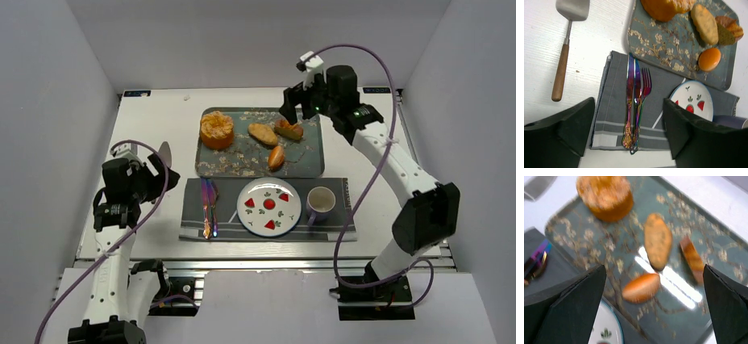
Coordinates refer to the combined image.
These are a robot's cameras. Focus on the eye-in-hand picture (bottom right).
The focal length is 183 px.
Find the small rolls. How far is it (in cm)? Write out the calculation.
Location: (657, 241)
Endpoints: (657, 213), (659, 270)
Apparent size = √((659 − 657)² + (270 − 213)²) = 57 px
Real size ≈ 13.2 cm
Distance = focal length × real size ÷ apparent size = 183 × 13.2 ÷ 57 = 42.4 cm
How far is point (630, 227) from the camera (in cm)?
44.6
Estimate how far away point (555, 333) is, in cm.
8.2
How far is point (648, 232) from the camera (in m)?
0.400
